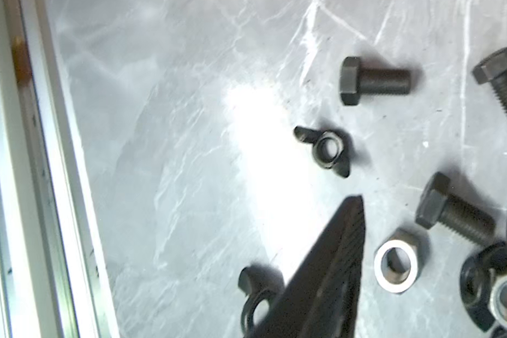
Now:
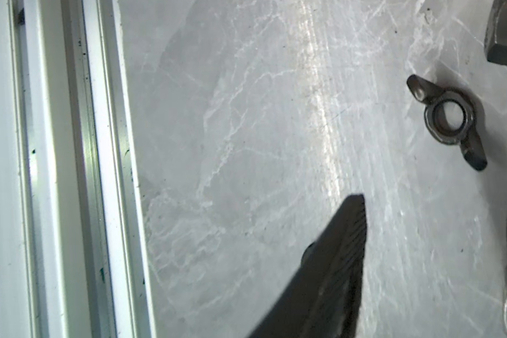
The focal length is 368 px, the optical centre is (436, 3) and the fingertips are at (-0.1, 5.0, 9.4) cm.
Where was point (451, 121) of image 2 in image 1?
[330, 152]
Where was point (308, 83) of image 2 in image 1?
[231, 153]
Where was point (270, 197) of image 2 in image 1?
[211, 245]
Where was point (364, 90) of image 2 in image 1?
[271, 148]
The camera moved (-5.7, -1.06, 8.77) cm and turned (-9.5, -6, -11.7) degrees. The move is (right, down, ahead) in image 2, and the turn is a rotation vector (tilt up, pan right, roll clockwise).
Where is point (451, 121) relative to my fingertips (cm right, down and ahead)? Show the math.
Same point in image 1: (330, 152)
Lens distortion: small
Corrected for the turn = (330, 152) rotated by (9.5, 6, 11.7) degrees = (354, 64)
Disparity in x = 354 - 451 = -97 px
Pixels from centre = 354 - 436 = -82 px
Depth = (focal length × move right - pixels from centre × move ahead) / disparity = (368 × (-5.7) - (-82) × 8.77) / (-97) = (-2097.6 - (-719.14)) / (-97) = -1378.46 / (-97) = 14.2 cm
Right of the camera ≈ 0.6 cm
Down from the camera ≈ 4.3 cm
From the fingertips = (right, down, depth) - fingertips = (0.6, 4.3, 14.2) - (-0.1, 5.0, 9.4) = (0.7, -0.7, 4.8) cm
Would closing now pinch that exact spot? no
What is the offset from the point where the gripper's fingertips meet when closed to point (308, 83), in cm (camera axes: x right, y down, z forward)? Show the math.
Same point in image 1: (231, 153)
Lens distortion: small
Corrected for the turn = (231, 153) rotated by (9.5, 6, 11.7) degrees = (268, 44)
Disparity in x = 268 - 308 = -40 px
Pixels from centre = 268 - 436 = -168 px
Depth = (focal length × move right - pixels from centre × move ahead) / disparity = (368 × (-5.7) - (-168) × 8.77) / (-40) = (-2097.6 - (-1473.36)) / (-40) = -624.24 / (-40) = 15.6 cm
Right of the camera ≈ -5.4 cm
Down from the camera ≈ 3.2 cm
From the fingertips = (right, down, depth) - fingertips = (-5.4, 3.2, 15.6) - (-0.1, 5.0, 9.4) = (-5.3, -1.8, 6.2) cm
Would closing now pinch that exact spot? no
